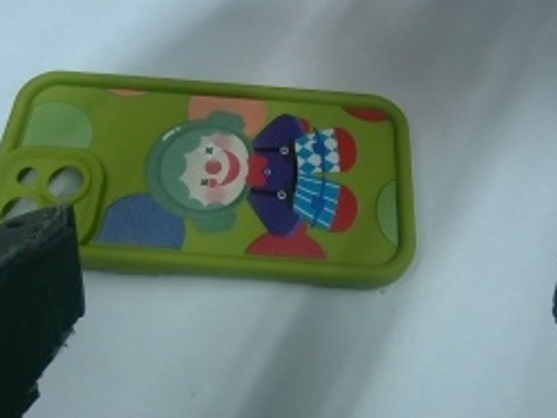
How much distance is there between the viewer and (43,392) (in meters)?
0.16

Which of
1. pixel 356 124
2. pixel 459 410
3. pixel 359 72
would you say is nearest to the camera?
pixel 459 410

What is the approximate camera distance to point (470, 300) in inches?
6.87

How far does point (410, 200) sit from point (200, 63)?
0.346 ft

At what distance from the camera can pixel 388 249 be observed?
16.8 centimetres

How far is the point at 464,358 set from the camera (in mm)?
167

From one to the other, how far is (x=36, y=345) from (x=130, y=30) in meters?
0.17

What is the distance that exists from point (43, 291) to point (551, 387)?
16.3cm

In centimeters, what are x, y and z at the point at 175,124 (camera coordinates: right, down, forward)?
(-3.9, -3.2, 18.2)

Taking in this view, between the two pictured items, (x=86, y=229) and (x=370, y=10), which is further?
(x=370, y=10)

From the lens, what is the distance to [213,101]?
18.7 centimetres

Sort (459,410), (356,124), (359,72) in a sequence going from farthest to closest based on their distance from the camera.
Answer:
(359,72)
(356,124)
(459,410)

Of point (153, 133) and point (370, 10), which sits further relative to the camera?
point (370, 10)

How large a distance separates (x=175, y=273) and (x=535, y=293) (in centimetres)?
13.0

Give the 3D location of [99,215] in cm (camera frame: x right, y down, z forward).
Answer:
(-6.2, 0.2, 16.7)

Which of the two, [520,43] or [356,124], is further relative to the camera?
[520,43]

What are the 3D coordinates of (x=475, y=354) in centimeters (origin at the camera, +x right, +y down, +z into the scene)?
(6.7, 5.0, 16.8)

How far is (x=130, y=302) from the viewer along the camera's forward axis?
16.8 cm

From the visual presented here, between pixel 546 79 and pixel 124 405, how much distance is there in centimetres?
21.5

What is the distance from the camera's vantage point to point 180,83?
18.7 cm

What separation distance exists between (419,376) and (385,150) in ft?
0.26

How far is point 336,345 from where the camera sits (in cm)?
16.6

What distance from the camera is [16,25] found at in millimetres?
210
